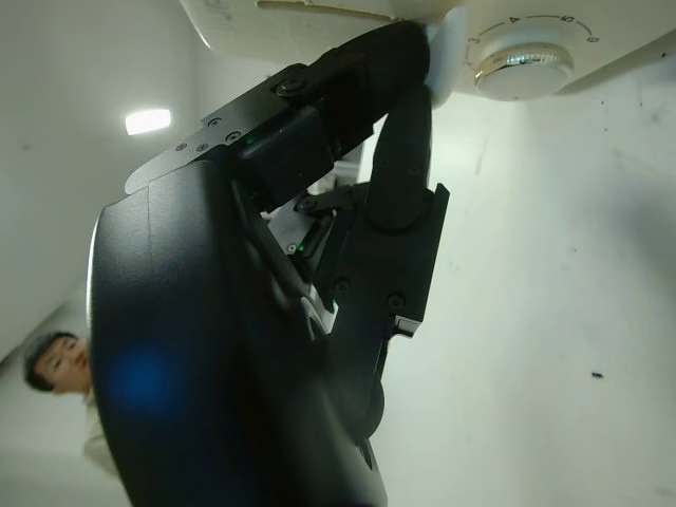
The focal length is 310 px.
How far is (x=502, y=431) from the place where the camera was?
0.312 feet

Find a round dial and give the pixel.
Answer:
[525,58]
